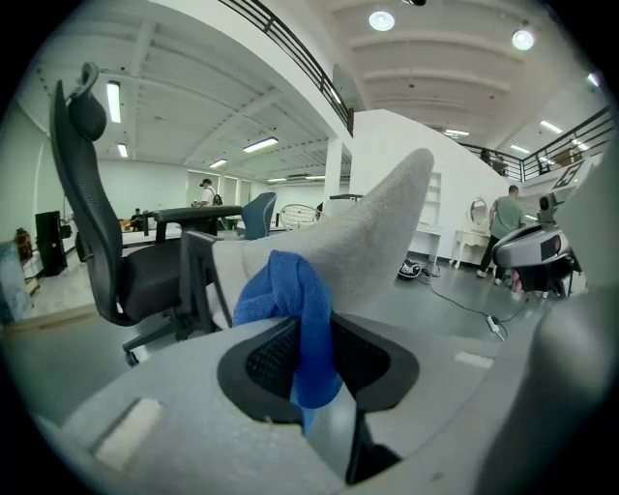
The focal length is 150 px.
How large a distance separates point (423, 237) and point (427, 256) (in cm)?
47.1

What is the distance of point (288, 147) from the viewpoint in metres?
3.752

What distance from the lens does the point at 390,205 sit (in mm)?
140

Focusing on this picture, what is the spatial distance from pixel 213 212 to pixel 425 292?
184.5 cm

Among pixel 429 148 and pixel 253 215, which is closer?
pixel 253 215

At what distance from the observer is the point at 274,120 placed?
2.433m

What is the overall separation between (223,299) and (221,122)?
12.902ft

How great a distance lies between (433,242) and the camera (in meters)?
2.604

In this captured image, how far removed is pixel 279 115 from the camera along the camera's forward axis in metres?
2.274

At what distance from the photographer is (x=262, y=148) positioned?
3807mm

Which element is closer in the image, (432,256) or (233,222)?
(432,256)

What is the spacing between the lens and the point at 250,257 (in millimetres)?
140

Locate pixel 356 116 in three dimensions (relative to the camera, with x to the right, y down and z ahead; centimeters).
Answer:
(124.5, -358.3, 315.2)

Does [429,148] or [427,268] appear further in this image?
[429,148]

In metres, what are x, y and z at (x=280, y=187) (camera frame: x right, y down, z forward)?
(-1.341, -2.574, 6.008)

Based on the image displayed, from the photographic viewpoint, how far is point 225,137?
2.982 metres

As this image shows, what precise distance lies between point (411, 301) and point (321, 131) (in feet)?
11.845

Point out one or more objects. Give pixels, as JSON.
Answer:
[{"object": "black office chair", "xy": [106, 242]}, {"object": "bunched cloth", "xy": [295, 308]}]
